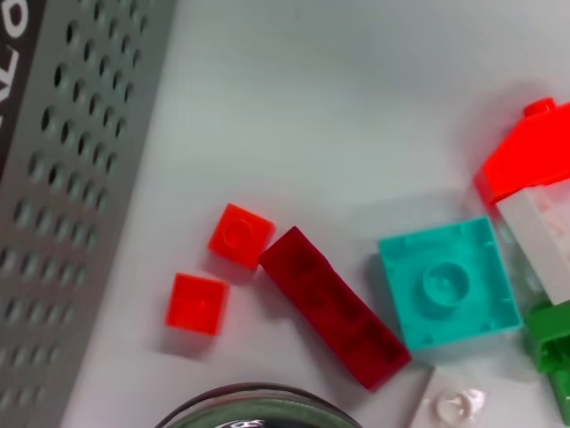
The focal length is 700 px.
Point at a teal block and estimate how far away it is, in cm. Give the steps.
Position in the image: (445, 282)
Edges: (392, 298), (506, 271)
Apparent span = √((506 - 392)² + (298 - 271)²) = 117 px
Actual span ≈ 3.1 cm
Depth = focal length × actual span / apparent span = 700 × 3.1 / 117 = 18.5 cm
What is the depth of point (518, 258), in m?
0.202
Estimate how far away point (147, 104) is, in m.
0.215
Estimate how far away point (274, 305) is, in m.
0.213
